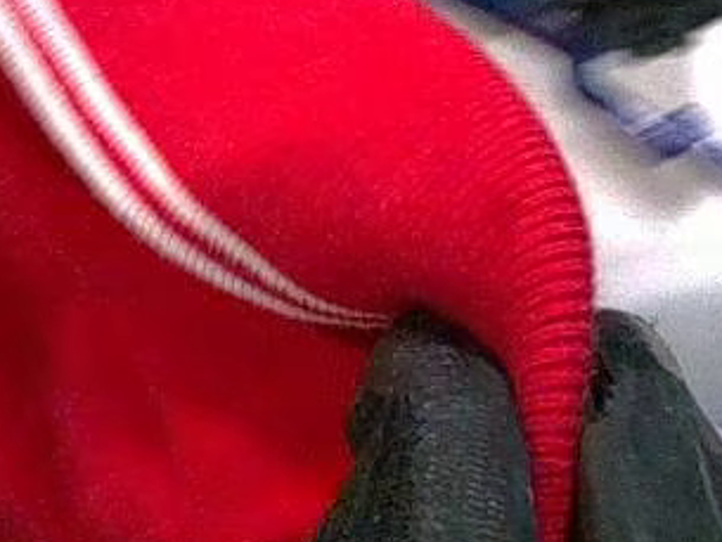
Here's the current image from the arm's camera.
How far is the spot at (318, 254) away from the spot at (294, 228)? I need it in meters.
Roughly 0.004 m.

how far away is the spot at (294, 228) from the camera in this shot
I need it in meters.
Its depth is about 0.096 m.

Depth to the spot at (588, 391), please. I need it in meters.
Close to 0.069 m.

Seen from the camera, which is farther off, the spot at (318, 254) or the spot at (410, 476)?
the spot at (318, 254)

